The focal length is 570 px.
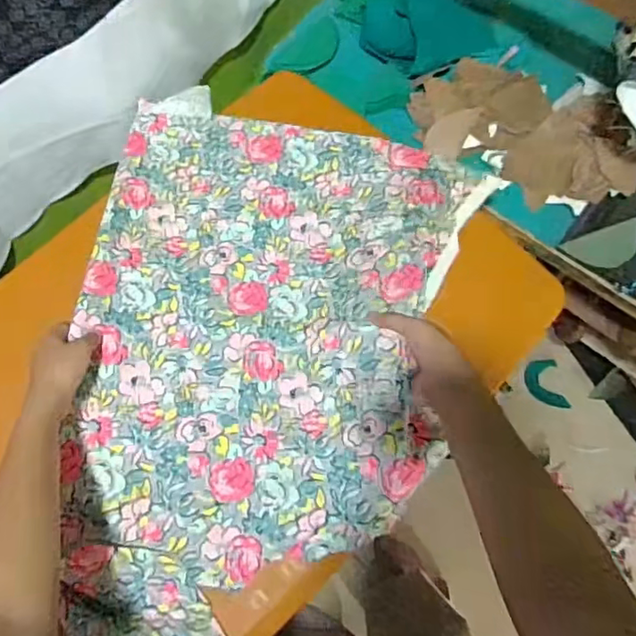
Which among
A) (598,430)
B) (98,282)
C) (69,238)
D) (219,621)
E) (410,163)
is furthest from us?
(598,430)

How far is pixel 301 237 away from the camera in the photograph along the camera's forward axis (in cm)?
68.3

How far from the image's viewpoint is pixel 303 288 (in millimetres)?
662

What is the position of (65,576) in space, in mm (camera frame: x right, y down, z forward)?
(-236, 240, 520)

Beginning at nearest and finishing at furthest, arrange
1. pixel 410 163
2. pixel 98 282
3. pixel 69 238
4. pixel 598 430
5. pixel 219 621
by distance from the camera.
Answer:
pixel 219 621, pixel 98 282, pixel 410 163, pixel 69 238, pixel 598 430

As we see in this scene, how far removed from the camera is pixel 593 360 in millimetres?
1321

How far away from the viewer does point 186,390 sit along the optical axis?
0.61m

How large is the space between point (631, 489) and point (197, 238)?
1.09 meters

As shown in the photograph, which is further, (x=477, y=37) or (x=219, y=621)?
(x=477, y=37)

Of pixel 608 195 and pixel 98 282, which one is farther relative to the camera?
pixel 608 195

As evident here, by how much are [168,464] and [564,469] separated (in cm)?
98.7

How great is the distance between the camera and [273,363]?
2.078ft

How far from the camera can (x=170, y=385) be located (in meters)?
0.61

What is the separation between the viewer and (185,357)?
0.62 m

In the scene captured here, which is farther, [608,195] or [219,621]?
[608,195]

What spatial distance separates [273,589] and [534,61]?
2.639 feet

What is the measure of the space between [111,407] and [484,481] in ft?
1.18

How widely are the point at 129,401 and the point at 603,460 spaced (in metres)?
1.07

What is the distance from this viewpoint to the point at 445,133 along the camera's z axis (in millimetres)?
826

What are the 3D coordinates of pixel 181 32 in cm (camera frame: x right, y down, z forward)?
(-18.4, -38.3, 73.1)

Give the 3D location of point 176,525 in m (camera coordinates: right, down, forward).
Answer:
(-0.143, 0.205, 0.569)

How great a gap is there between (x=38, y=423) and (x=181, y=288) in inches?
9.15

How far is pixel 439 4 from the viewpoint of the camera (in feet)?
2.81
